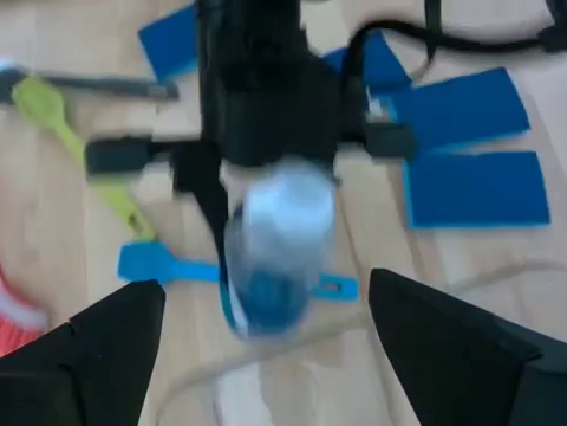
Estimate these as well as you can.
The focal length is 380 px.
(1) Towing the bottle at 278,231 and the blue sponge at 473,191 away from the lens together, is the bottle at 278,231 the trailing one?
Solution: Yes.
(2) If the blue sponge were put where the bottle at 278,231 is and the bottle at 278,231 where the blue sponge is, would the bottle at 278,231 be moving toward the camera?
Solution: No.
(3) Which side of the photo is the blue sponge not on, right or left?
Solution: Left.
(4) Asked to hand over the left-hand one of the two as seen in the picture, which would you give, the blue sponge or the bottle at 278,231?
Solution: The bottle.
